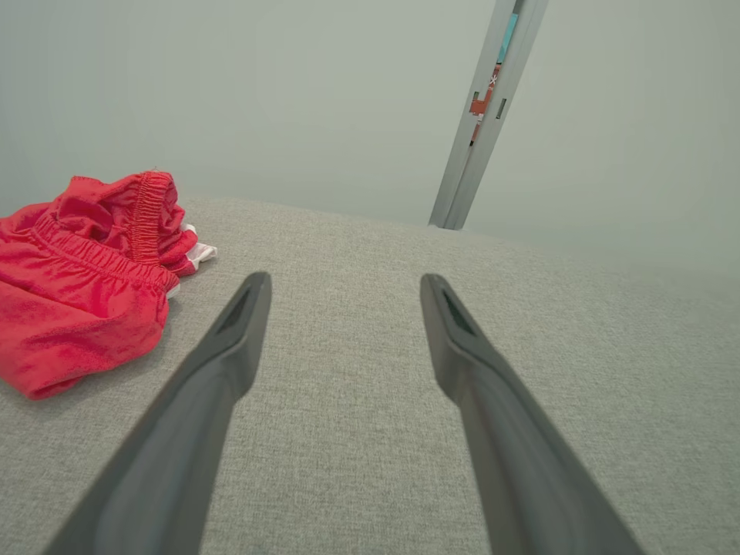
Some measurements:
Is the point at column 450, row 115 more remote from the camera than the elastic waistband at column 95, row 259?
Yes.
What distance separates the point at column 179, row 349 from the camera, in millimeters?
Around 228 millimeters.
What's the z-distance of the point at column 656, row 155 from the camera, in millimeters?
Around 748 millimeters.
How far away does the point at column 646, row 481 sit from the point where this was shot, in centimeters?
Around 22.7 centimeters.
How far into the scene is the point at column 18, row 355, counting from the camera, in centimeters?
Around 16.8 centimeters.
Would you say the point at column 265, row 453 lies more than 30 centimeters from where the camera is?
No.
